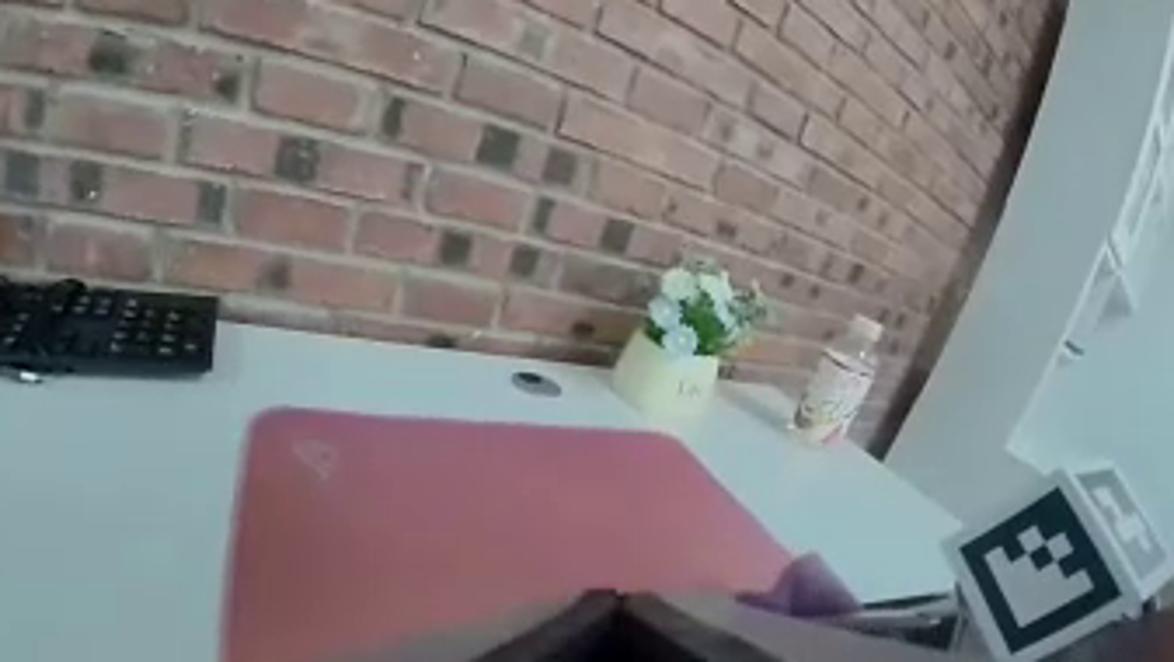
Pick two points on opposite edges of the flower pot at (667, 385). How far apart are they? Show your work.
Real span ≈ 11.2 cm
Edges: (618, 366), (708, 396)
Apparent span = √((708 − 618)² + (396 − 366)²) = 95 px
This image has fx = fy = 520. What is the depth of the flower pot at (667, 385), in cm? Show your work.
Distance from the camera = focal length × real span ÷ apparent span = 520 × 11.2 ÷ 95 = 61.3 cm
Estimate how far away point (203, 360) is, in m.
0.341
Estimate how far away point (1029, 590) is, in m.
0.169
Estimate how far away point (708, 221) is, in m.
0.721
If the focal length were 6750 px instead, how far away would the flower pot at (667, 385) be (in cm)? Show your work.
Distance from the camera = focal length × real span ÷ apparent span = 6750 × 11.2 ÷ 95 = 795.8 cm
